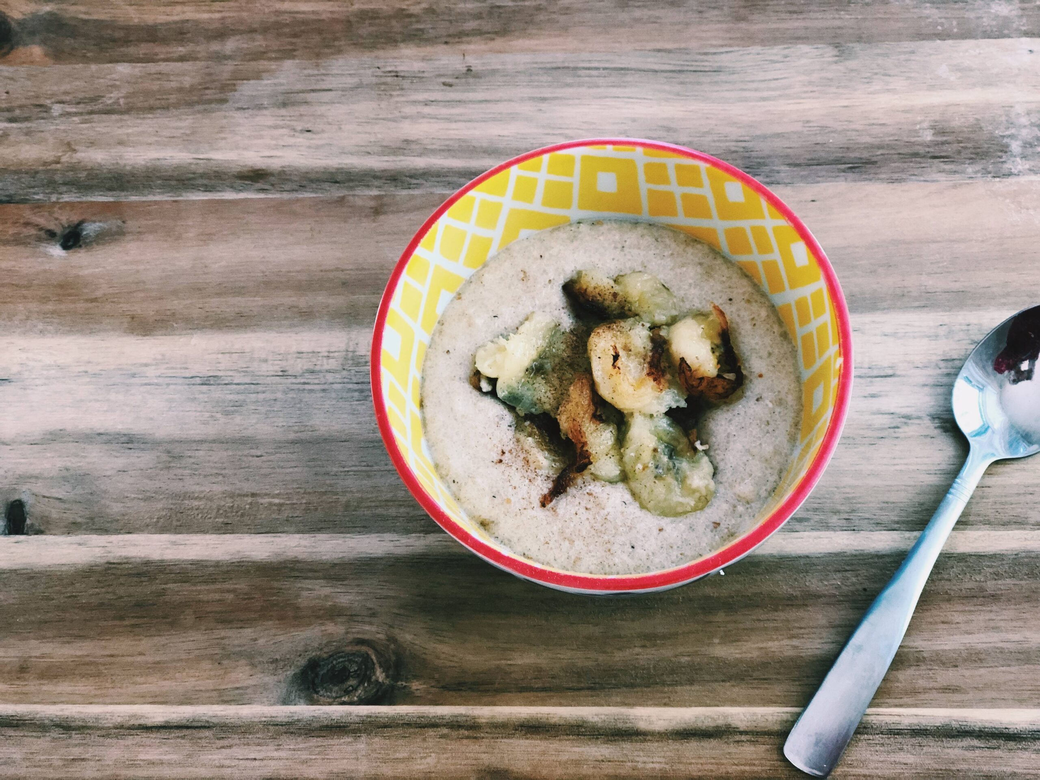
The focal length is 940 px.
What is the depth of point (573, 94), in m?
0.33
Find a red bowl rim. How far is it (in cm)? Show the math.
Location: (658, 575)
Endpoints: (388, 450), (850, 355)
Size in pixels = √((850 - 388)² + (450 - 355)²) = 472 px
Actual size ≈ 11.7 cm
Distance from the camera = focal length · actual size / size in pixels = 940 · 11.7 / 472 = 23.3 cm
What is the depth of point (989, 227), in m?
0.31
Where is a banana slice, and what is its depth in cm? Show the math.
Location: (530, 365)
Endpoints: (475, 385), (581, 346)
Size in pixels = √((581 - 475)² + (385 - 346)²) = 113 px
Actual size ≈ 3.2 cm
Distance from the camera = focal length · actual size / size in pixels = 940 · 3.2 / 113 = 26.6 cm
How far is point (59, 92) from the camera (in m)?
0.35
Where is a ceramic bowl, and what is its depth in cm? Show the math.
Location: (613, 198)
Endpoints: (375, 327), (841, 297)
Size in pixels = √((841 - 375)² + (327 - 297)²) = 467 px
Actual size ≈ 12.8 cm
Distance from the camera = focal length · actual size / size in pixels = 940 · 12.8 / 467 = 25.8 cm
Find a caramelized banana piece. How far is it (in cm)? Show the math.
Location: (623, 296)
Endpoints: (564, 285), (679, 307)
Size in pixels = √((679 - 564)² + (307 - 285)²) = 117 px
Actual size ≈ 3.4 cm
Distance from the camera = focal length · actual size / size in pixels = 940 · 3.4 / 117 = 27.3 cm
